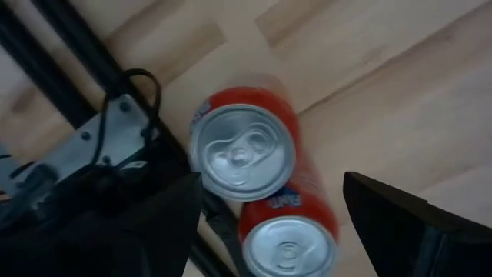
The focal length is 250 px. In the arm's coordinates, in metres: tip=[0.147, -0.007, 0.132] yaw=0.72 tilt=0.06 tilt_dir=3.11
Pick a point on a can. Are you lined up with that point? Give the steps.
Can: pixel (244, 135)
Going straight down, the gripper lands at: (268, 163)
Offset right in the picture ≈ -0.012 m
Offset up in the picture ≈ 0.015 m
Picture right, in the arm's axes = (cos(yaw), sin(yaw)) = (cos(0.72), sin(0.72)) = (0.752, 0.659)
Picture up, in the arm's axes = (-sin(yaw), cos(yaw)) = (-0.659, 0.752)
Move = offset right × picture right + offset up × picture up = -0.012 × (0.752, 0.659) + 0.015 × (-0.659, 0.752) = (-0.019, 0.003) m
Target = tip + move = (0.147, -0.007) + (-0.019, 0.003) = (0.128, -0.004) m
Length of the move = √((-0.019)² + 0.003²) = 0.019 m
Lined up (within 0.02 m)? 0.019 < 0.02, so yes
